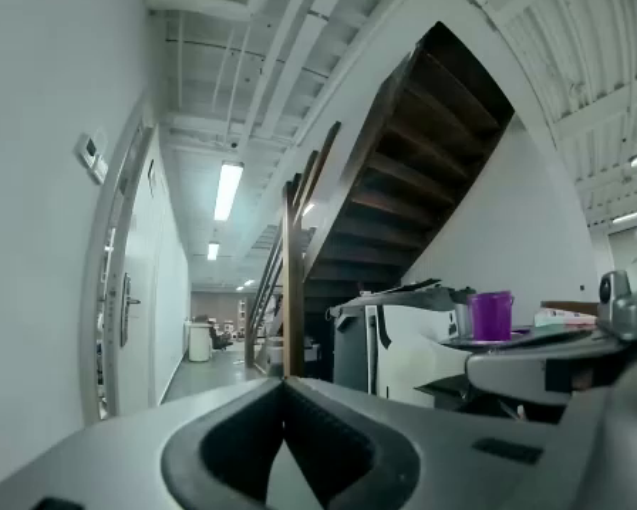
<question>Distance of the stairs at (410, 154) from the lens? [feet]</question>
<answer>5.1 ft.</answer>
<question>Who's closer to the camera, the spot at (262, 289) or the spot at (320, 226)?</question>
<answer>The spot at (320, 226).</answer>
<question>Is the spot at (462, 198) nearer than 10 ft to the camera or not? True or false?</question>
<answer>True.</answer>
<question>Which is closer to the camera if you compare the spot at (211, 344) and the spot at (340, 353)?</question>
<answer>The spot at (340, 353).</answer>
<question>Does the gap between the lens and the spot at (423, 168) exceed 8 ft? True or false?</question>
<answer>False.</answer>
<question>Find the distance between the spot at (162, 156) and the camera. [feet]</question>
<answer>4.6 ft.</answer>
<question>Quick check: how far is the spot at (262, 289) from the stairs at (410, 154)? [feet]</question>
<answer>7.6 ft.</answer>
